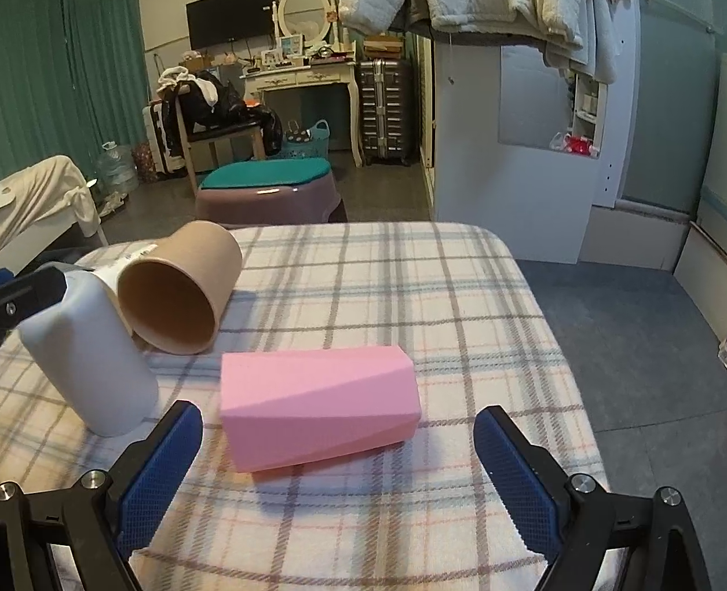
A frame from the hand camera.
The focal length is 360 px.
Prompt: Find the distance between the spot at pixel (240, 69) and the camera. Measure in metres. Digits only.
Response: 2.17

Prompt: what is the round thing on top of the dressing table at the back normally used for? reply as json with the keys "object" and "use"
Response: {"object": "mirror", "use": "looking at your reflection"}

Prompt: Next: depth of the spot at pixel (399, 155) minus depth of the pink block located at (317, 407). Measure in metres. Digits only.
Response: 2.04

Prompt: Estimate the depth separation of the spot at pixel (515, 243) relative to the spot at pixel (456, 320). Measure in metres. Digits only.
Response: 0.96

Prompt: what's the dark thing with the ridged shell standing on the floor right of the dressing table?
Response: a hard-shell suitcase

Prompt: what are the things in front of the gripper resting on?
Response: they're on a surface covered with a cream plaid cloth.

